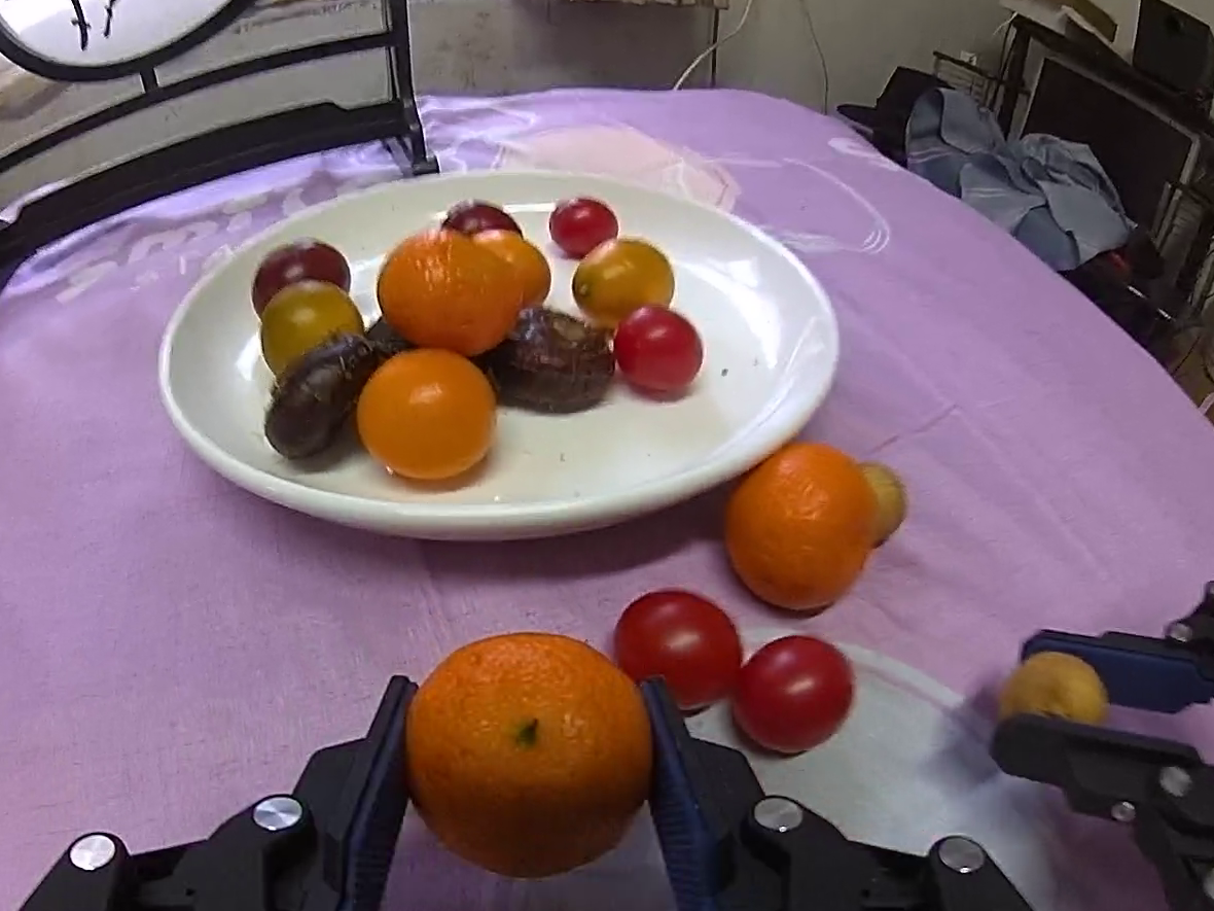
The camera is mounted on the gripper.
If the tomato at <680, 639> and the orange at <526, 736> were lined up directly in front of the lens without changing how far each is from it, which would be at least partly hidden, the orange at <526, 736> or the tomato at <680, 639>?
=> The tomato
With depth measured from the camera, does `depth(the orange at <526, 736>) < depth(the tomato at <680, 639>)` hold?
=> Yes
